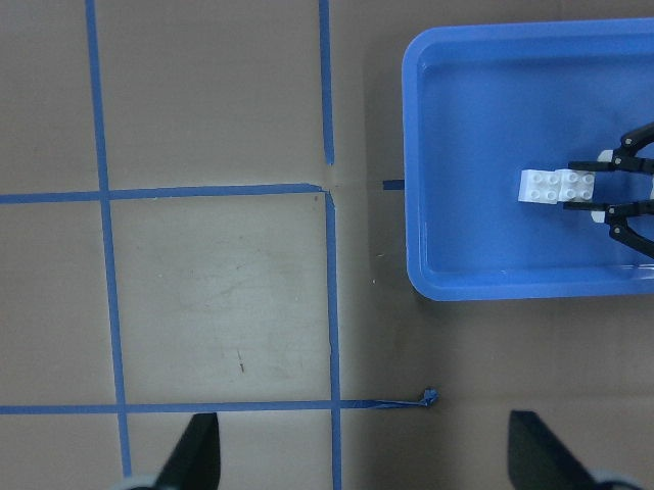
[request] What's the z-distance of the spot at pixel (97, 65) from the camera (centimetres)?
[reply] roughly 49.4 cm
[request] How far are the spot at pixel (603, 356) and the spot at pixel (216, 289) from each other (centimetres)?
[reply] roughly 42.7 cm
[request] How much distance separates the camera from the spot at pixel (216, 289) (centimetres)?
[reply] roughly 51.7 cm
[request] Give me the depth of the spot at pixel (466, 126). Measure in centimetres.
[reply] roughly 48.9 cm
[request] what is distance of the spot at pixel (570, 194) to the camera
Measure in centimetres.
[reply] roughly 47.3 cm
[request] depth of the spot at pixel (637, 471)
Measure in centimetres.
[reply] roughly 52.8 cm
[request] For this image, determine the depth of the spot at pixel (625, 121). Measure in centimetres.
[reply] roughly 48.5 cm
